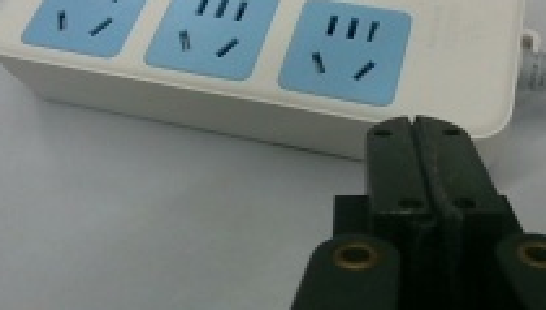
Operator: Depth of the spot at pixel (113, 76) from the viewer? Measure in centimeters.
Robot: approx. 17.9 centimeters
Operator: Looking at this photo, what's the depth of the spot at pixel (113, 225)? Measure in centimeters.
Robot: approx. 18.8 centimeters
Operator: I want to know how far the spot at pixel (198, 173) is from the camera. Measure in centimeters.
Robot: approx. 19.1 centimeters
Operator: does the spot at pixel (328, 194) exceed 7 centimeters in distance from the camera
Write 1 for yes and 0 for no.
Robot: 1
